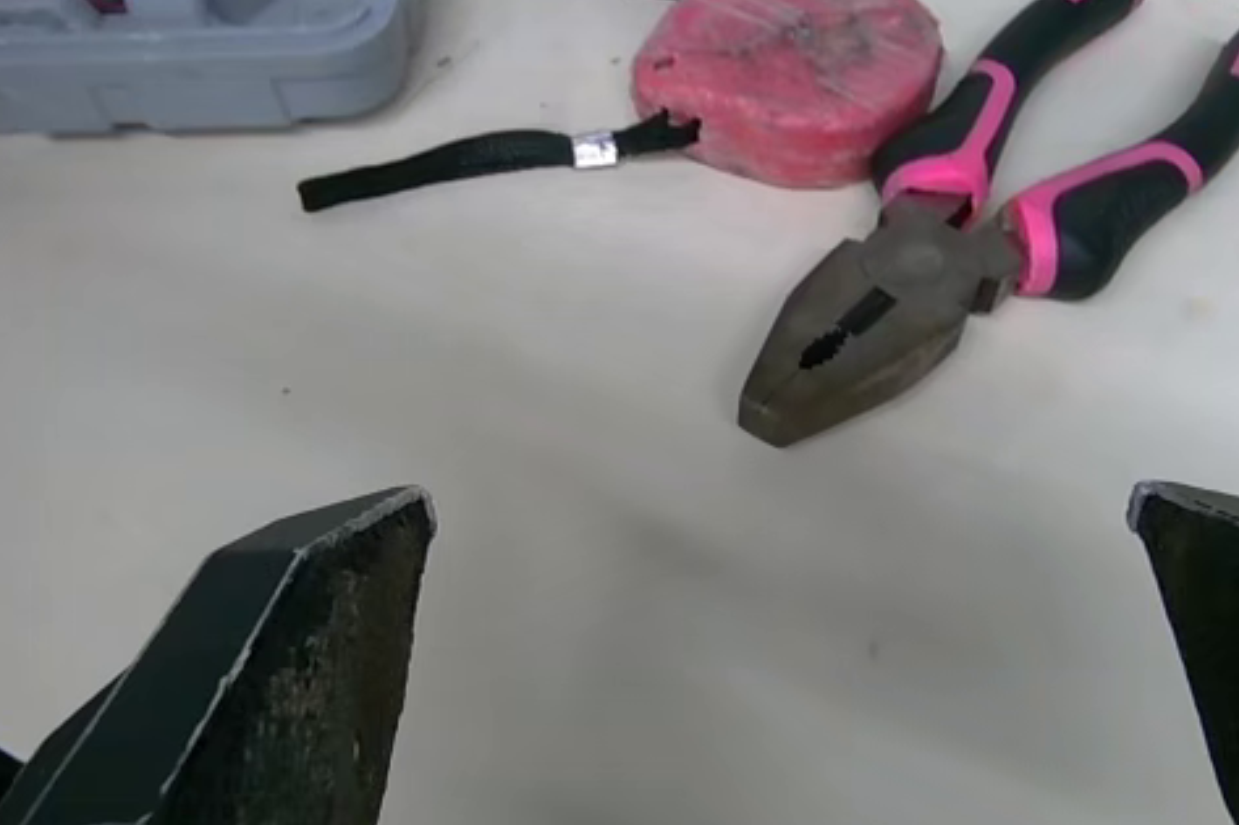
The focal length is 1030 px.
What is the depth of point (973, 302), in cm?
19.0
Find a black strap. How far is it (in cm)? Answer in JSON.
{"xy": [506, 150], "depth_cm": 21.8}
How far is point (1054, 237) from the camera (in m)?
0.187
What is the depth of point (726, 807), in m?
0.144
